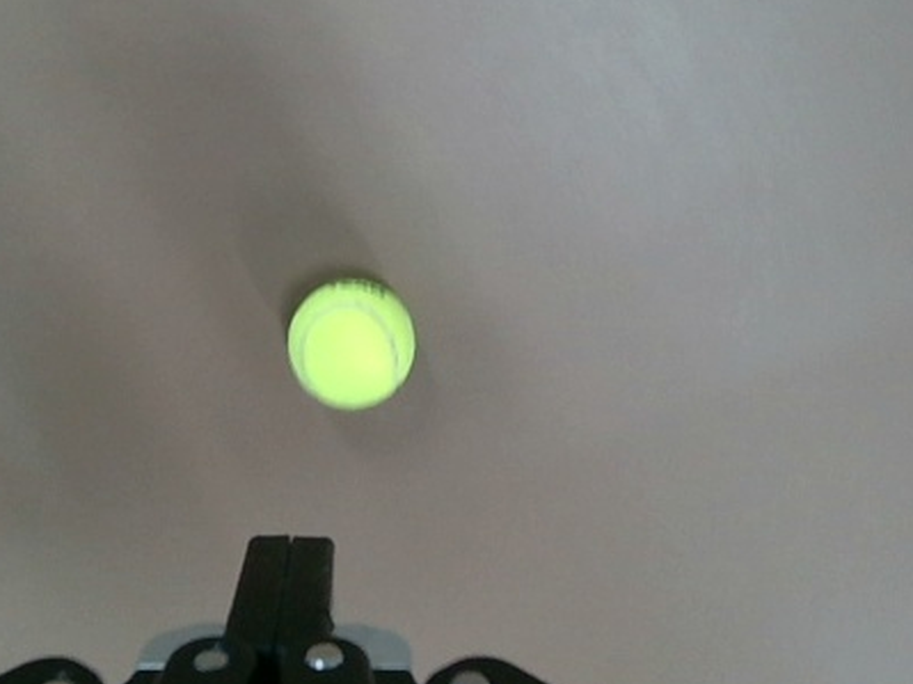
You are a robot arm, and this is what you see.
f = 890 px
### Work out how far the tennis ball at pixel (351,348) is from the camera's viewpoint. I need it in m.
The camera is separated from the tennis ball at pixel (351,348) by 0.441m.

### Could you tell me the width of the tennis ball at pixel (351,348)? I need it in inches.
To grasp the tennis ball at pixel (351,348), the gripper must open about 2.5in.

